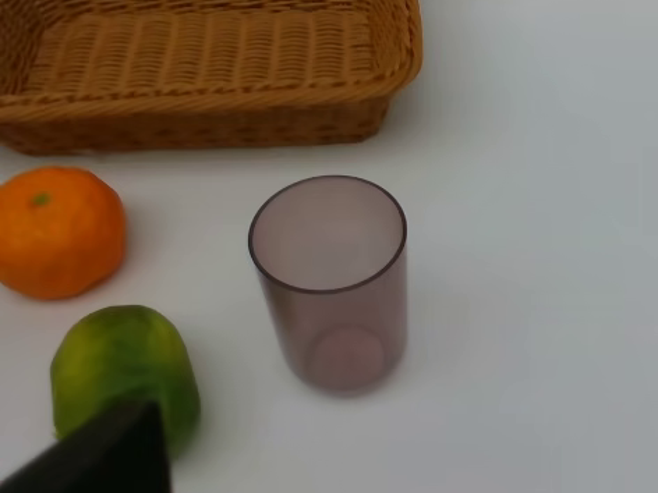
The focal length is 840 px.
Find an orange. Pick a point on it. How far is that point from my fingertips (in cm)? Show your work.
Where the fingertips would meet: at (476, 433), depth: about 12.0 cm
Orange: at (63, 226), depth: about 43.2 cm
Ahead = object depth - fingertip depth = 43.2 - 12.0 = 31.2 cm
Right of the fingertips: about -19.8 cm
Down from the fingertips: about -2.7 cm
Distance = sqrt(ahead^2 + right^2 + down^2) = sqrt(31.2^2 + (-19.8)^2 + (-2.7)^2) = 37.1 cm
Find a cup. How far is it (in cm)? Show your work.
Position in the image: (326, 240)
Edges: (327, 176), (327, 389)
Size in pixels = 389 - 176 = 213 px
True size: about 10.6 cm
Distance = focal length * true size / size in pixels = 840 * 10.6 / 213 = 41.8 cm
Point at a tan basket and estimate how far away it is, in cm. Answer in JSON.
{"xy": [246, 32], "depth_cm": 64.6}
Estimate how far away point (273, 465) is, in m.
0.399
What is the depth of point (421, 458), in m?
0.401
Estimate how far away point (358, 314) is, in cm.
36.2
